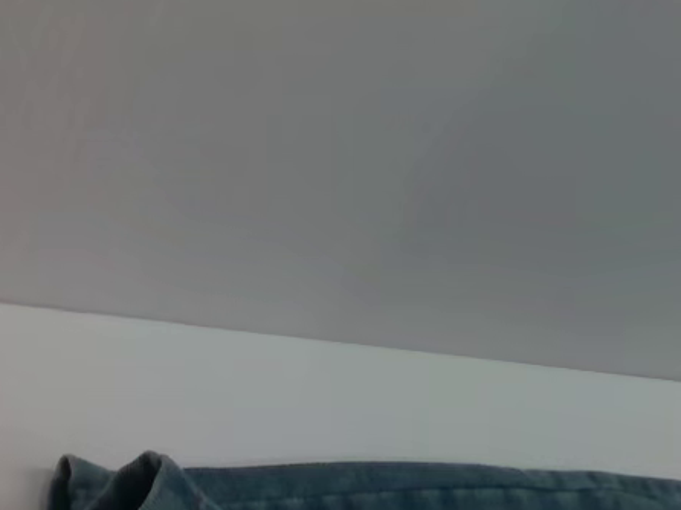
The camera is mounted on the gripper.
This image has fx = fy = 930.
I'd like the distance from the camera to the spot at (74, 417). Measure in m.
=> 0.344 m
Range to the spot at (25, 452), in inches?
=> 12.7 in
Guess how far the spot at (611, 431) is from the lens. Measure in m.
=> 0.510 m
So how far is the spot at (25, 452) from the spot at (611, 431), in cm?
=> 31.8 cm
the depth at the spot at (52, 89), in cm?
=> 30.5 cm
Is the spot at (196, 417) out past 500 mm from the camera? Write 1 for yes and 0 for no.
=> 0
